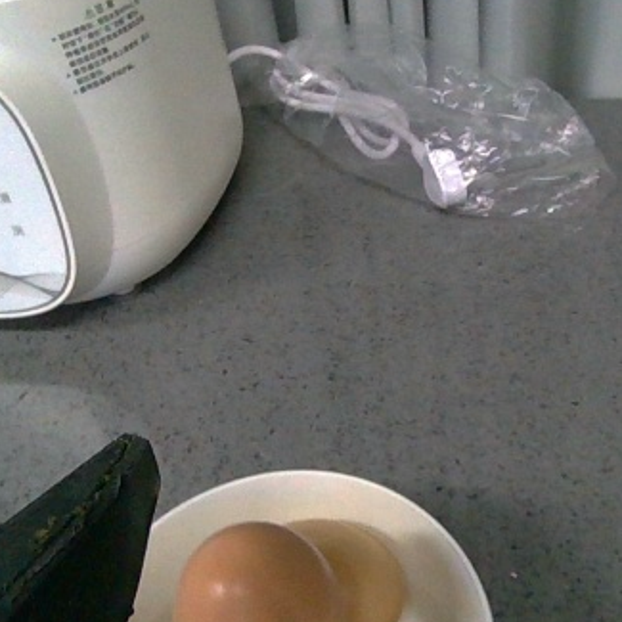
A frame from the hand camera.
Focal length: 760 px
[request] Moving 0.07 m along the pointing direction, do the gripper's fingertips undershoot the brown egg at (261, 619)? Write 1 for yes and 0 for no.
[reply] 0
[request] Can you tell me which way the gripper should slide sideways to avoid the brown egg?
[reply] right
